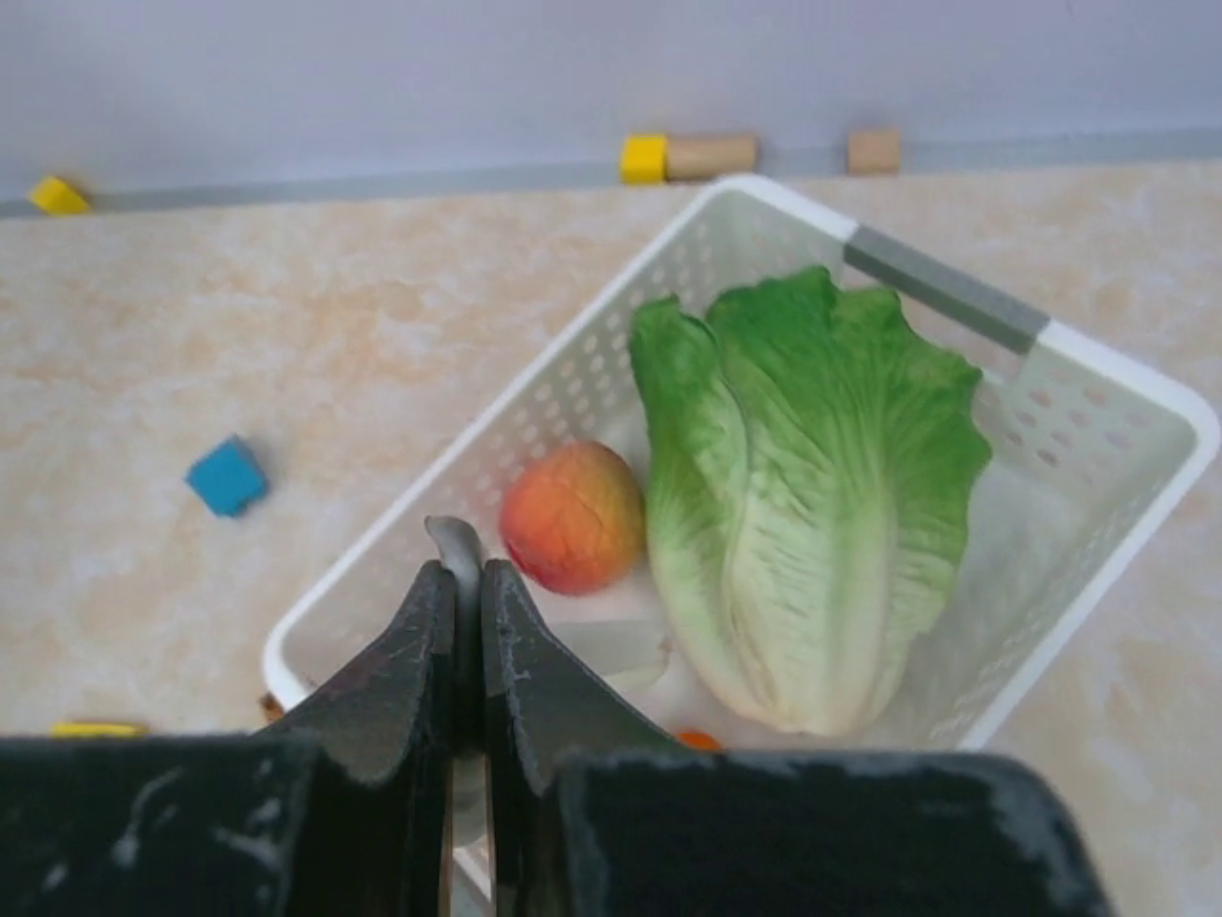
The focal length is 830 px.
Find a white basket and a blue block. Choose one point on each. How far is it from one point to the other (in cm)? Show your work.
White basket: at (1100, 430), depth ≈ 30.5 cm
Blue block: at (224, 478), depth ≈ 44.4 cm
Difference across the image ≈ 37.3 cm
Depth difference = 44.4 − 30.5 = 13.9 cm
Distance = √(difference across the image² + depth difference²) = √(37.3² + 13.9²) = 39.8 cm
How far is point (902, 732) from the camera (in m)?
0.328
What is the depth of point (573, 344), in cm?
35.3
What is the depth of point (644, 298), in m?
0.366
